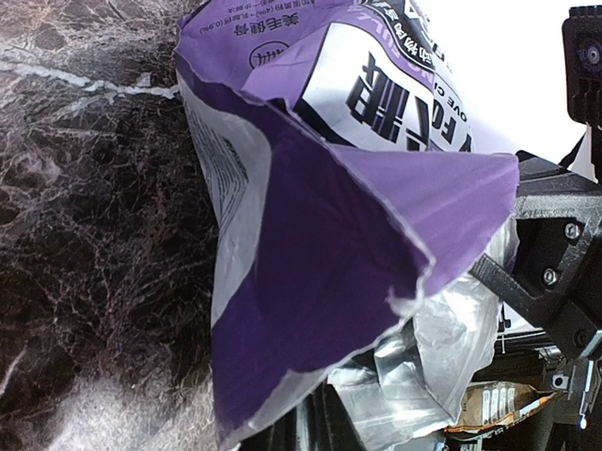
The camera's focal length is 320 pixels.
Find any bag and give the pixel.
x=330, y=263
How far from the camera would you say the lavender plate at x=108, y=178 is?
No lavender plate in view, so I can't say.
